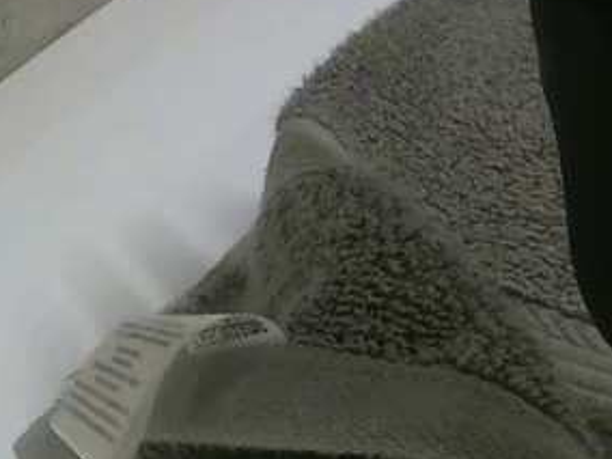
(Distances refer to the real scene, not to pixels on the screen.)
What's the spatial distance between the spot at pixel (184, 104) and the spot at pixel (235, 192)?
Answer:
9.7 centimeters.
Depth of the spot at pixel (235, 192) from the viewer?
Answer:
38.2 centimeters.
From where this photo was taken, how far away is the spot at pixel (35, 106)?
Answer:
53.4 centimeters.
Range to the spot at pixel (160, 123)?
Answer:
45.4 centimeters.
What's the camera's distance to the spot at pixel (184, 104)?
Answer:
45.6 centimeters.
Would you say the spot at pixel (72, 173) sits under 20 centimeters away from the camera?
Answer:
Nope.
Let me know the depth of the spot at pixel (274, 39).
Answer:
46.3 centimeters.
